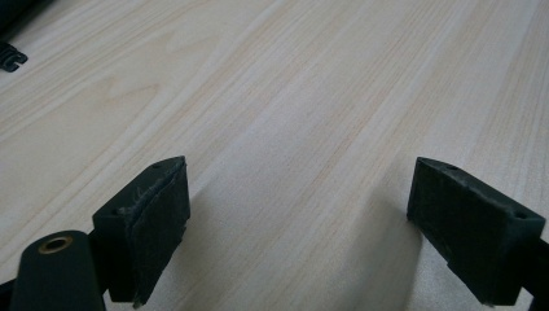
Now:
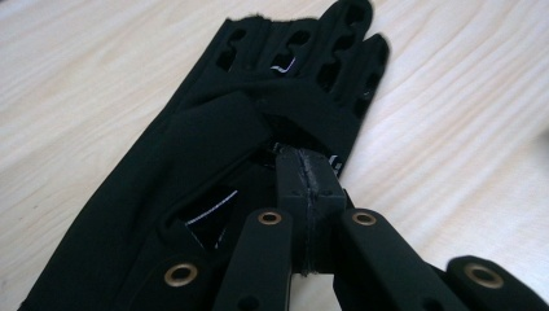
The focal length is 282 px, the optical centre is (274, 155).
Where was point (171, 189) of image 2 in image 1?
out of view
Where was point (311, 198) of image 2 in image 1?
out of view
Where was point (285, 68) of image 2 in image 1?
out of view
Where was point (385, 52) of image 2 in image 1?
out of view
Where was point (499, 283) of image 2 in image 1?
on the gripper
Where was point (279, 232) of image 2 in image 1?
on the gripper
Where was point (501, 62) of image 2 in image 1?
out of view
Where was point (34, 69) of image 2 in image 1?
out of view
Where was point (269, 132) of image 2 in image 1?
out of view
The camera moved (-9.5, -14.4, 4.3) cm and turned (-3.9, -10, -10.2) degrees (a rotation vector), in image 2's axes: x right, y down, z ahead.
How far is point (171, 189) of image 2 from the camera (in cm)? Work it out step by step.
Same point in image 1: out of view, so can't triangulate
Estimated depth ≈ 12.1 cm
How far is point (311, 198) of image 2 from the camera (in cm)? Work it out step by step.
Same point in image 1: out of view, so can't triangulate
Estimated depth ≈ 7.9 cm
